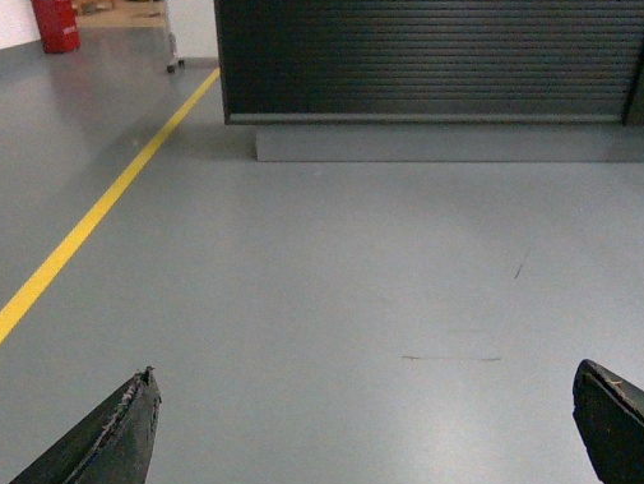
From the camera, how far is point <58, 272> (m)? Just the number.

1.2

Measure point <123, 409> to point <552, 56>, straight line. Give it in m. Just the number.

1.9

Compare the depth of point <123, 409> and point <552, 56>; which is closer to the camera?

point <123, 409>

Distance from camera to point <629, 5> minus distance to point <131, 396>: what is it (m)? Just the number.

1.5

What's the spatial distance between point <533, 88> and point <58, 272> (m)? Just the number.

1.6

